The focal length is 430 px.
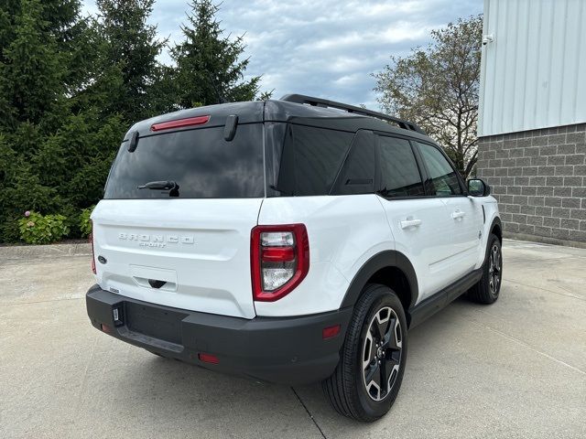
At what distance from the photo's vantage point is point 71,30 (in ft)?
37.1

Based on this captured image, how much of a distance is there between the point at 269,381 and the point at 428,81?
22.1 m

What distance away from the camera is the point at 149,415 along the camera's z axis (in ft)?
8.85

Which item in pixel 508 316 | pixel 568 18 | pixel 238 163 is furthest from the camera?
pixel 568 18

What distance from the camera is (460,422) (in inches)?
99.8

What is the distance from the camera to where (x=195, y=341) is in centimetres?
219

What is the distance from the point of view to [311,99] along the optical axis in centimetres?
279

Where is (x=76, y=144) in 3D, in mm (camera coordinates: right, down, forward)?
(-4867, -1677, 9648)

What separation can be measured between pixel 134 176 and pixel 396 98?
72.9 ft

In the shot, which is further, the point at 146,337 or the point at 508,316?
the point at 508,316

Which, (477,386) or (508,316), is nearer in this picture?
(477,386)

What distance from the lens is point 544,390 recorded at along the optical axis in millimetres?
2898

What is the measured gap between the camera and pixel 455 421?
2.54 metres

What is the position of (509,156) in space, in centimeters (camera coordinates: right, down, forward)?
(532, -154, 1054)

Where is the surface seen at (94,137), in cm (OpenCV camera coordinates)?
(-457, -189, 991)

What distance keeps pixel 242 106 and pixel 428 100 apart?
68.8 ft

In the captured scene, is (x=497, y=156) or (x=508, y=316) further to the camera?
(x=497, y=156)

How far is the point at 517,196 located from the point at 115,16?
14.0 meters

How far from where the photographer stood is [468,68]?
20.6m

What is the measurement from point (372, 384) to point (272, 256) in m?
1.09

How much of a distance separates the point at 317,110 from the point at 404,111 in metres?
21.6

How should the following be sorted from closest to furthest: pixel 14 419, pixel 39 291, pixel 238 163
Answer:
pixel 238 163
pixel 14 419
pixel 39 291

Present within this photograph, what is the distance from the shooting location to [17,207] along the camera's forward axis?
29.3 ft
